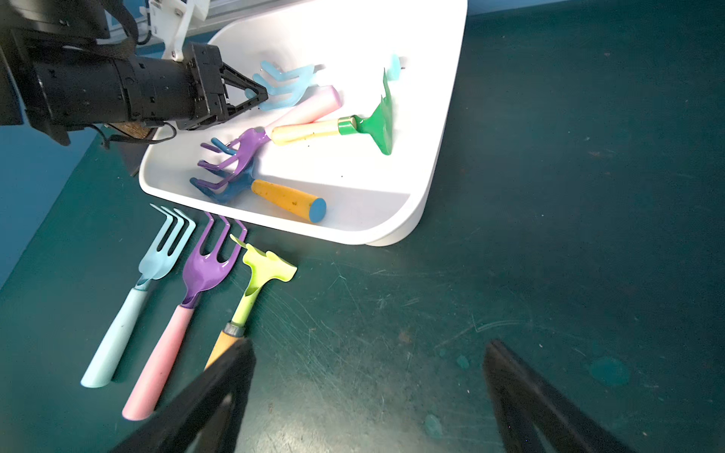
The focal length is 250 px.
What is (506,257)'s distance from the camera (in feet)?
0.67

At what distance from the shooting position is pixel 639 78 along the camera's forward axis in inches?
8.37

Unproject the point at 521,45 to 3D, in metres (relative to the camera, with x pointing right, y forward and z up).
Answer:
(0.167, 0.264, 0.168)

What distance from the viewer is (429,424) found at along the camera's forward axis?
0.18m

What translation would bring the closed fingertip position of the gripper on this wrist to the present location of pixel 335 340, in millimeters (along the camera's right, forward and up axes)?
(-24, 133, -52)

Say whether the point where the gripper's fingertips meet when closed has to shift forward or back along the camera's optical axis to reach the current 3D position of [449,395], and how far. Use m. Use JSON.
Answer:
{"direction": "forward", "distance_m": 0.091}

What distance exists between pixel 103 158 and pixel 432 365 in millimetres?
707

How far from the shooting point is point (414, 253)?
230 mm

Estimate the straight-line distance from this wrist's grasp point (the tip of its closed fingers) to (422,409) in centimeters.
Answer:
13.2

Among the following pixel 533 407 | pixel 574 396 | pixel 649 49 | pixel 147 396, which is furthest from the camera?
pixel 147 396

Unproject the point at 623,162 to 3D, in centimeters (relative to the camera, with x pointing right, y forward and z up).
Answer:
(20.4, 19.7, 4.1)

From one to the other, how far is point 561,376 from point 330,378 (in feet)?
0.56

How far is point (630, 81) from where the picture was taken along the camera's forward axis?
0.705 ft

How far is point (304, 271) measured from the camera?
264 mm

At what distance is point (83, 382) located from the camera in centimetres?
28.7

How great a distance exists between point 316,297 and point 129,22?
10.78 inches

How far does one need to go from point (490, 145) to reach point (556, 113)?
6.0cm

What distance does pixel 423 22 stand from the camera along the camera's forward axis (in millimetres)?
264

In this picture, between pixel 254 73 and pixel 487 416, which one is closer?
pixel 487 416

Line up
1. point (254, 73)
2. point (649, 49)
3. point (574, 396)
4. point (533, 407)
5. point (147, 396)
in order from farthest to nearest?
point (254, 73), point (147, 396), point (649, 49), point (574, 396), point (533, 407)

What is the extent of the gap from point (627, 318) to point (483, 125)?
177 mm

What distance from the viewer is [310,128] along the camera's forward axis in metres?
0.30

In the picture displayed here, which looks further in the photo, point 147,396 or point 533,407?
point 147,396

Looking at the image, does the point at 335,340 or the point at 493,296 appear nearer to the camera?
the point at 493,296

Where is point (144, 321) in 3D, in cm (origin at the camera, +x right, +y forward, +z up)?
(-27.5, 32.1, -12.1)

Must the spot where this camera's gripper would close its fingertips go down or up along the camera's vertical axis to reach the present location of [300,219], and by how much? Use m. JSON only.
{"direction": "up", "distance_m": 0.050}

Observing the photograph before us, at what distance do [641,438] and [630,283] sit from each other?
84 millimetres
